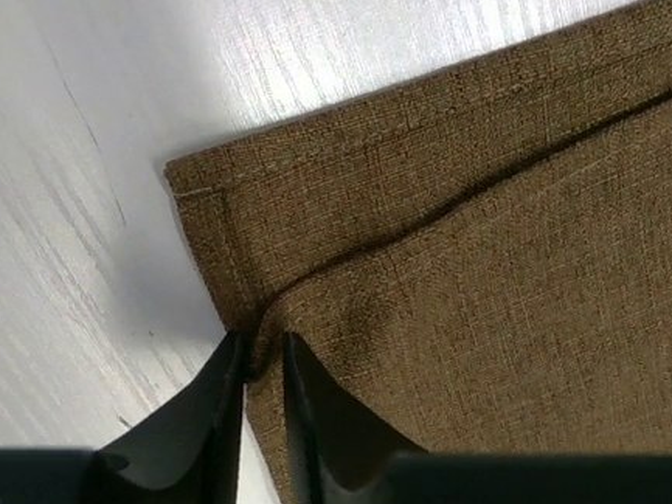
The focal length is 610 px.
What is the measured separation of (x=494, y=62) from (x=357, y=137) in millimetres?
34

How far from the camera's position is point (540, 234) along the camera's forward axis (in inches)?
6.25

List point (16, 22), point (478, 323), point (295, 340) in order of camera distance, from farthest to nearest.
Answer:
point (478, 323) → point (295, 340) → point (16, 22)

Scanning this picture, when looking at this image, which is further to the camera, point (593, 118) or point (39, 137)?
point (593, 118)

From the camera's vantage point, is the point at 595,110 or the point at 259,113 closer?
the point at 259,113

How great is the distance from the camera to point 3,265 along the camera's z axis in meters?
0.131

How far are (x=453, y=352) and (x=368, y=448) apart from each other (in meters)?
0.089

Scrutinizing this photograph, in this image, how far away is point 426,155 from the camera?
14.4cm

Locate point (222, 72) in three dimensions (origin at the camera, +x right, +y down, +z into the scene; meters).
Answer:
(-0.024, -0.038, 0.128)

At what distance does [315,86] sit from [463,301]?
0.067m

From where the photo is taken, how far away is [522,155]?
0.501 ft

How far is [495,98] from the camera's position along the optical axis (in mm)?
144

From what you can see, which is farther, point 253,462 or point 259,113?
point 253,462

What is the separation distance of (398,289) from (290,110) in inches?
2.02

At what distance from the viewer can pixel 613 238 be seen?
165 millimetres

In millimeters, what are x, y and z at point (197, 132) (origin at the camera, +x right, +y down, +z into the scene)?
(-30, -26, 131)

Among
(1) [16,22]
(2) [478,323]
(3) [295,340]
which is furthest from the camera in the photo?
(2) [478,323]

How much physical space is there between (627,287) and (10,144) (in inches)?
6.23

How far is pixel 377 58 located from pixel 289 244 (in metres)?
0.046

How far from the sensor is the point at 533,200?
6.05 inches

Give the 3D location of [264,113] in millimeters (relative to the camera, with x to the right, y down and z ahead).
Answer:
(-16, -30, 134)

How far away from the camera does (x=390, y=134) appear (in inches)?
5.50

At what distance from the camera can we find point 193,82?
0.418ft
